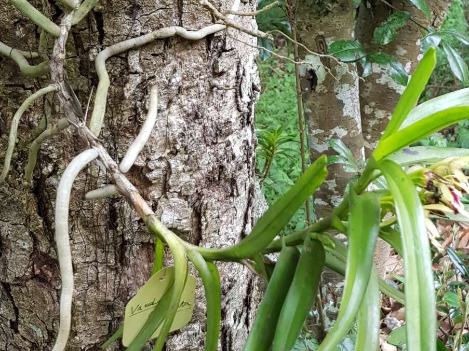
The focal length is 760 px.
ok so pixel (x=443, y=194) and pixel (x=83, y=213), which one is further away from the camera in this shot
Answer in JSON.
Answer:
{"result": "pixel (x=83, y=213)"}
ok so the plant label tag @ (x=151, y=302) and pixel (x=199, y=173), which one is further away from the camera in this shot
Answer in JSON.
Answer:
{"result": "pixel (x=199, y=173)"}
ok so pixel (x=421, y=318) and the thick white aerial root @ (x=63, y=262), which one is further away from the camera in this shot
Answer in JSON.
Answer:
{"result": "thick white aerial root @ (x=63, y=262)"}
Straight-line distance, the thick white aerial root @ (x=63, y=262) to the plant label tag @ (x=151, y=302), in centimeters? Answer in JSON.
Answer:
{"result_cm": 11.3}
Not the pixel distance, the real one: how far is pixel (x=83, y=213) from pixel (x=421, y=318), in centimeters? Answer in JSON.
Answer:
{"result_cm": 39.9}
